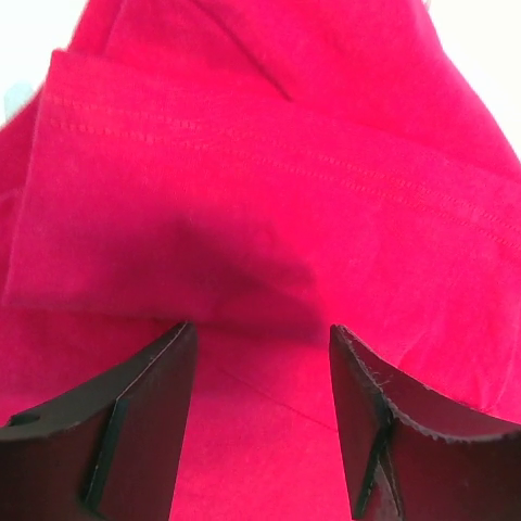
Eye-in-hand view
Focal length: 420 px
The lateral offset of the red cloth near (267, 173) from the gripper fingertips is 0.3 cm to the right.
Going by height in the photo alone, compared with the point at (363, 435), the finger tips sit higher.
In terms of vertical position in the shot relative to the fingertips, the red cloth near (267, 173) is further up.
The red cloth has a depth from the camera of 14.0 cm.
